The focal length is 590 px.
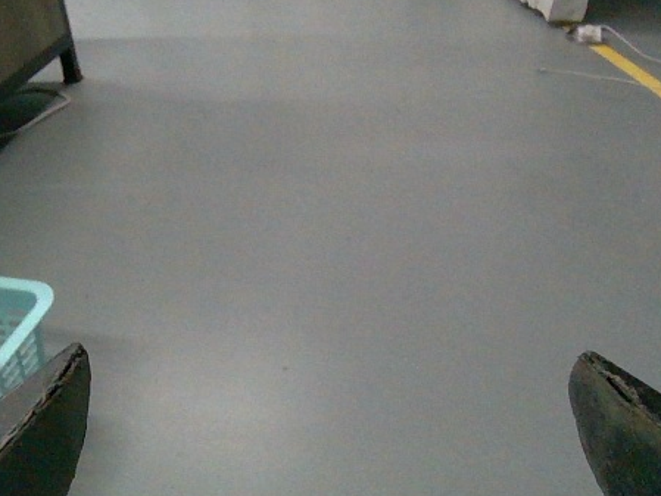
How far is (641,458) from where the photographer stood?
0.086 meters

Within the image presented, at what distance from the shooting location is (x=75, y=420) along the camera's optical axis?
0.088m

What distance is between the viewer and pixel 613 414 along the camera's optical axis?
0.091 m

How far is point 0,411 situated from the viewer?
0.248 feet

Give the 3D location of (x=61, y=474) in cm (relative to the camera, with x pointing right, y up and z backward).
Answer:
(-4.0, -3.4, -8.4)

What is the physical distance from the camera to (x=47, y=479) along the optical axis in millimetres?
80

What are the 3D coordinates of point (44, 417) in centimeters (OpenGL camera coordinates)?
(-3.9, -2.3, -7.8)

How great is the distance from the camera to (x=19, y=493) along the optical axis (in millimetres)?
73

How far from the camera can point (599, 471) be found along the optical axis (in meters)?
0.095

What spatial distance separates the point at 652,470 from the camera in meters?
0.084

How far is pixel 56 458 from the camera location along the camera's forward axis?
0.269ft
